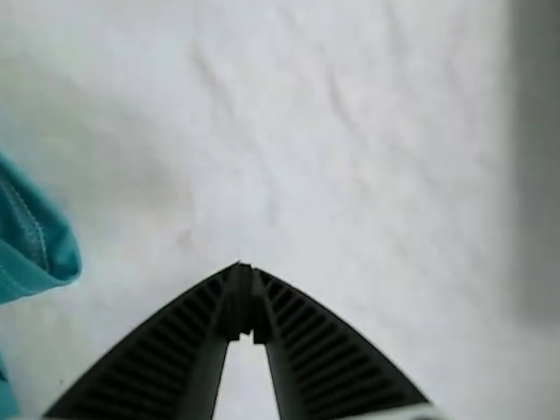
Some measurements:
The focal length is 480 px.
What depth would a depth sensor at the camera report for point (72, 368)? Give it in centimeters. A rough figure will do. 18 cm
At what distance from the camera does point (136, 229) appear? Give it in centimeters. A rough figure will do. 16 cm
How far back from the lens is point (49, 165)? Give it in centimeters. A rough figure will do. 15 cm
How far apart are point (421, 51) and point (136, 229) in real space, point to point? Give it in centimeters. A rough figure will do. 10 cm
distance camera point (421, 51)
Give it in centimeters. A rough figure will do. 14 cm
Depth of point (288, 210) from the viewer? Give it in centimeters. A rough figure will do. 16 cm
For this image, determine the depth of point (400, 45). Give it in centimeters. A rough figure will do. 14 cm
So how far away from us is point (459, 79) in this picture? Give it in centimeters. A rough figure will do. 14 cm
